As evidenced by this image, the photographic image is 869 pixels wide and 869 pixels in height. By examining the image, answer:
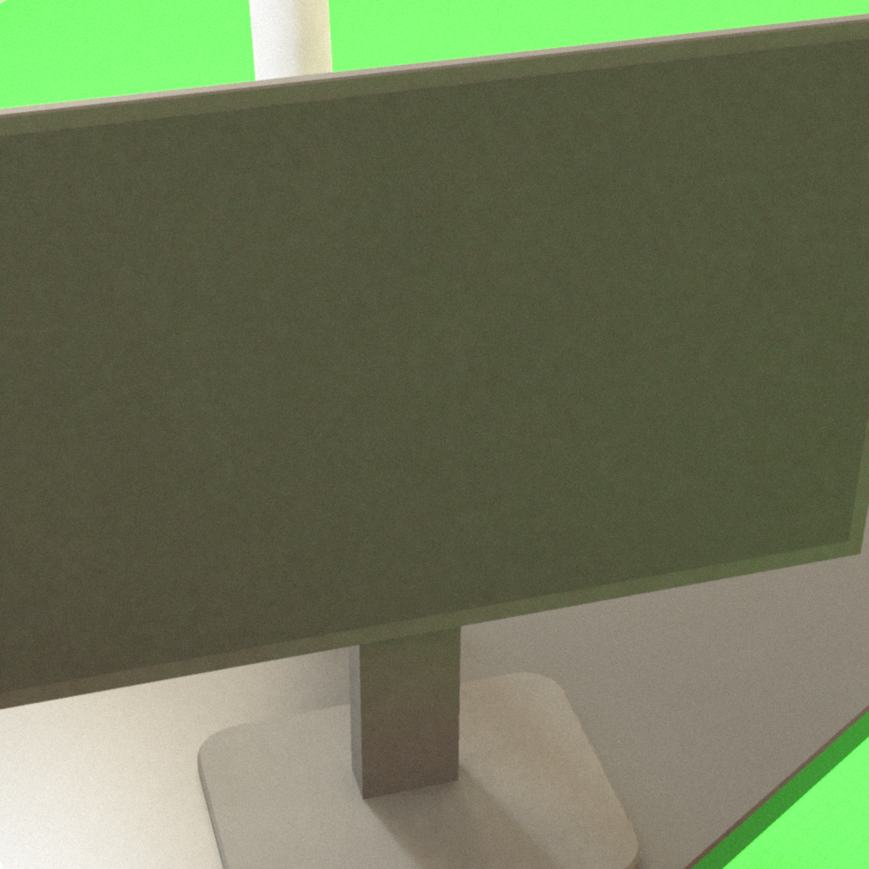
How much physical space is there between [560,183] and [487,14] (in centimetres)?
371.6

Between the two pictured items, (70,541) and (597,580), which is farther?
(597,580)

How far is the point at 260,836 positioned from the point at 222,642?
0.138 m

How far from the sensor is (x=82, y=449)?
0.873 metres

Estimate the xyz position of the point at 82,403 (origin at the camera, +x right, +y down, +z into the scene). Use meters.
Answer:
(-0.157, -0.014, 0.859)

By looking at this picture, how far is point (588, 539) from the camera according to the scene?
38.86 inches

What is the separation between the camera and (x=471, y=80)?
0.826 meters

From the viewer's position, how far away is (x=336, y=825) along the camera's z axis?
3.421ft

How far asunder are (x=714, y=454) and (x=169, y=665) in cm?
29.5

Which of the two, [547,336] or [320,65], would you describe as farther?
[320,65]

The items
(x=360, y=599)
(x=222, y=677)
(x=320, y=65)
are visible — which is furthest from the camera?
(x=222, y=677)

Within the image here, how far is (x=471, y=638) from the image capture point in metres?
1.188

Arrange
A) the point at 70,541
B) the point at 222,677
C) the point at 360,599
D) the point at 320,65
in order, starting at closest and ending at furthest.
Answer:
the point at 70,541
the point at 360,599
the point at 320,65
the point at 222,677

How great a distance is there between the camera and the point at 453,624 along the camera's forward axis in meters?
0.994

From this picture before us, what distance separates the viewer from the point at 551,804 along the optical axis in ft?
3.467

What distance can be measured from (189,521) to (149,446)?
0.049 meters

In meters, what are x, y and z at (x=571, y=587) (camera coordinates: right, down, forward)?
(0.071, 0.079, 1.002)

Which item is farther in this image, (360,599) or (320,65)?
(320,65)

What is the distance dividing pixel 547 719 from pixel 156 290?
403 millimetres

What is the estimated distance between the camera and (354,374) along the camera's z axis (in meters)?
0.892

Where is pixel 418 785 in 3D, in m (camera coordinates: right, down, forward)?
(-0.009, 0.194, 1.065)

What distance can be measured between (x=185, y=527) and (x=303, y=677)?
0.881ft

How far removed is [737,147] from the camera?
2.892 ft
